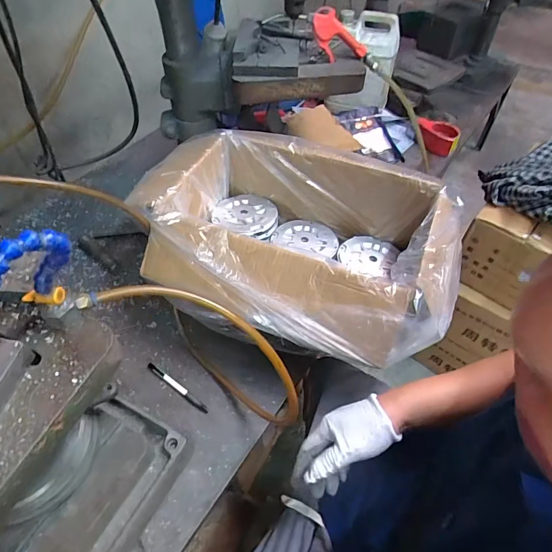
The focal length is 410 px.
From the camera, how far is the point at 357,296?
589 millimetres

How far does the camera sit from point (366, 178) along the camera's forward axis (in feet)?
2.46

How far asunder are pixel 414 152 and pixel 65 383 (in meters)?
1.03

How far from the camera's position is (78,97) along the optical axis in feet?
3.65

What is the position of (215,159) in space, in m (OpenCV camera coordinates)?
(-0.119, -0.227, 0.796)

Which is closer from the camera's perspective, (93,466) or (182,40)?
(93,466)

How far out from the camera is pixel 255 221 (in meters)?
0.83

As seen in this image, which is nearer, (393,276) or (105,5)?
(393,276)

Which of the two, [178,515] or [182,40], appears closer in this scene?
[178,515]

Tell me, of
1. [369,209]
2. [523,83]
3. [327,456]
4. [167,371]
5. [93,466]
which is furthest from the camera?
[523,83]

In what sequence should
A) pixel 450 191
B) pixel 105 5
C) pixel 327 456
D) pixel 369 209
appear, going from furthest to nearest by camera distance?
pixel 450 191 → pixel 105 5 → pixel 369 209 → pixel 327 456

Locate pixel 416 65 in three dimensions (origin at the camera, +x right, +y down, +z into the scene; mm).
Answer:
(495, -741, 1431)

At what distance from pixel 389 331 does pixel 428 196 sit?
0.974ft

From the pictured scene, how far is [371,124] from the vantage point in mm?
1088

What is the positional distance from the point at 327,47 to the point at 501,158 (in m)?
1.76

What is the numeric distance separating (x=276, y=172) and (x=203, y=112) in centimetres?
20.9

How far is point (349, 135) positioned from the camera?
1.05m

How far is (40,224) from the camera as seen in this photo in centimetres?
98.3

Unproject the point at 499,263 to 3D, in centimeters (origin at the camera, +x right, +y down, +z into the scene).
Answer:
(56.5, -3.1, 103.0)

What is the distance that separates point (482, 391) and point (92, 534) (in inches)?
20.36

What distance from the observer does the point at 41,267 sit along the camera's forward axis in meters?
0.36

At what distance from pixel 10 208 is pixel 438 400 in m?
1.14

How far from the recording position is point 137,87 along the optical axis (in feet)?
4.07
